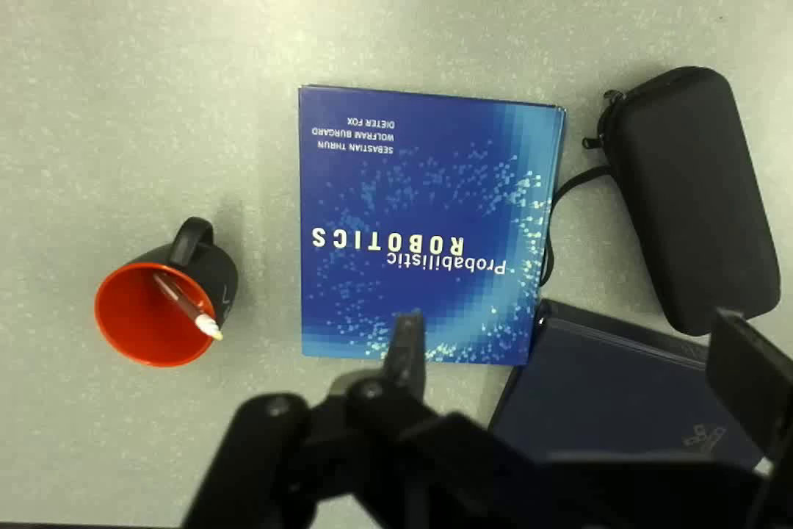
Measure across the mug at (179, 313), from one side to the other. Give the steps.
Physical span: about 8.7 cm
Edges: (139, 255), (206, 351)
Apparent span = sqrt((206 - 139)^2 + (351 - 255)^2) = 117 px
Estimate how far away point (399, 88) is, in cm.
44.2
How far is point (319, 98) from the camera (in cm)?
41.2
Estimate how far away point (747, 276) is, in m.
0.455
